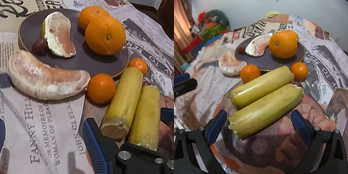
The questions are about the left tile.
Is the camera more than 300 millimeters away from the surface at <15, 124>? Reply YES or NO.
NO.

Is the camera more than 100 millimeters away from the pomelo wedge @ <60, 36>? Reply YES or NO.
YES.

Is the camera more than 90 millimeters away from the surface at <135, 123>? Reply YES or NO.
YES.

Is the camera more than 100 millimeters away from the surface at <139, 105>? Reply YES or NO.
YES.

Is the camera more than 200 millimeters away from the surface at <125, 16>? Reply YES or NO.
YES.

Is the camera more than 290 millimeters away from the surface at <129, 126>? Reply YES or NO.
NO.

